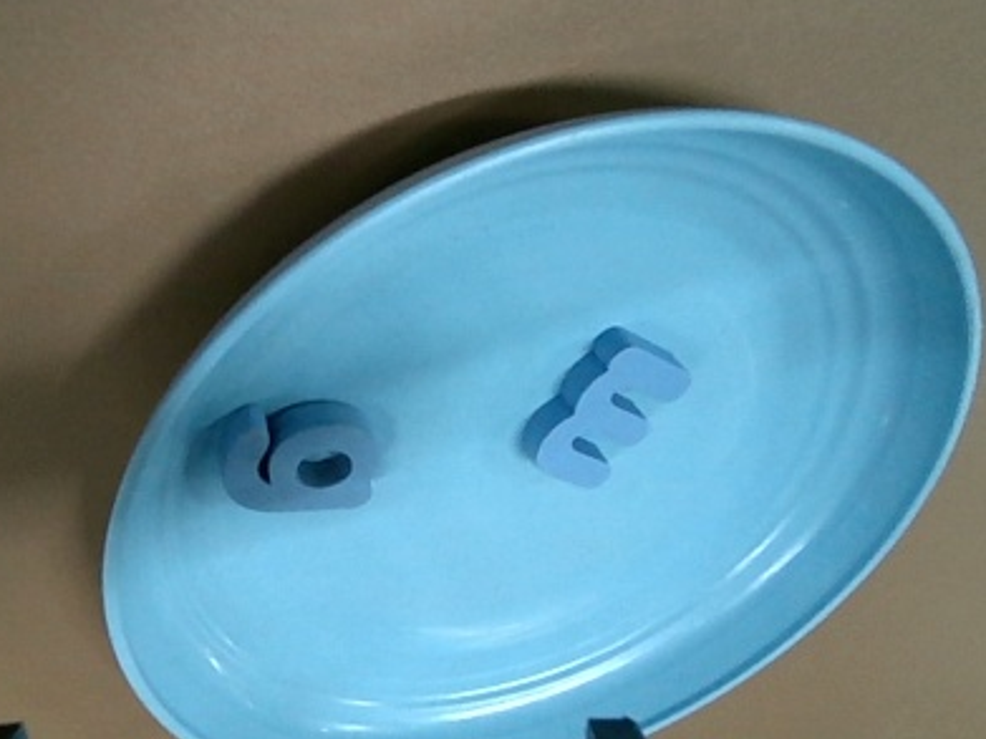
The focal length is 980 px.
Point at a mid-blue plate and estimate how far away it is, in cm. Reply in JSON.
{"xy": [324, 709], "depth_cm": 24.7}
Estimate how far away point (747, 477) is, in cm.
24.6
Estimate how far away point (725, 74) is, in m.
0.181
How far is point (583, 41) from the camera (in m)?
0.170
